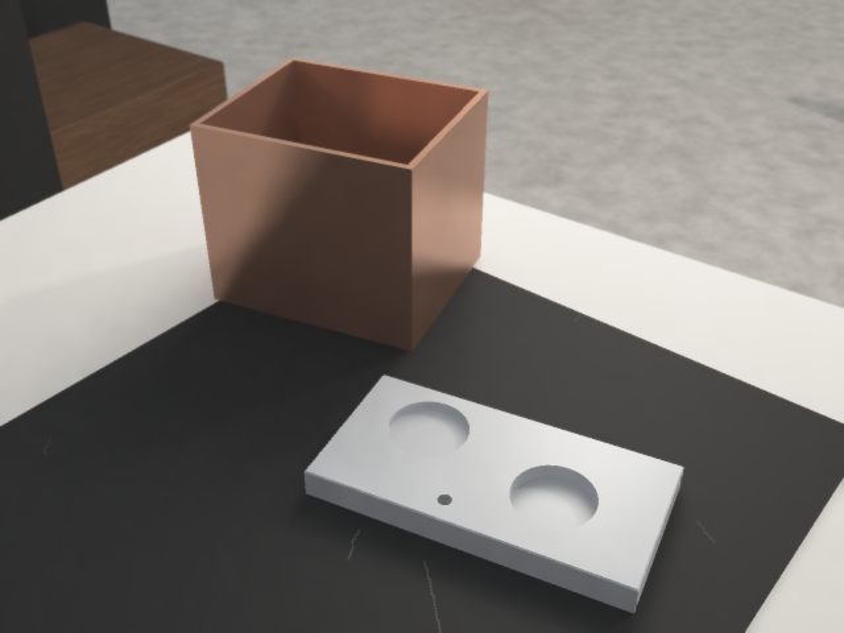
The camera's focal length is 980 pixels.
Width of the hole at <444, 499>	0.2in
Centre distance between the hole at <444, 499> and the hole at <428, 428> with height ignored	1.4in
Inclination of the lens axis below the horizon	35 degrees
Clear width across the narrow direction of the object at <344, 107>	2.9in
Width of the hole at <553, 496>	1.1in
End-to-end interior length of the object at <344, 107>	3.5in
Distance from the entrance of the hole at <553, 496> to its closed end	0.2in
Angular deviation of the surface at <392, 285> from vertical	0 degrees
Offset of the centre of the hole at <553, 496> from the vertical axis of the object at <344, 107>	6.5in
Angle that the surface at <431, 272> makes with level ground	90 degrees
